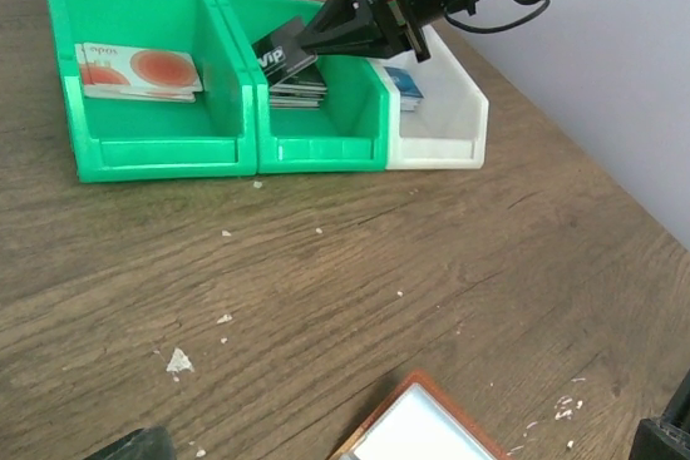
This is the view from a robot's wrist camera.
- Seen from the camera, to align the gripper with the thin dark card at pixel (285,53), should I move the thin dark card at pixel (285,53) left or right?
A: right B: left
- A
- Sweeping left in the camera image, does the gripper travel away from or toward the thin dark card at pixel (285,53)?
A: away from B: toward
- B
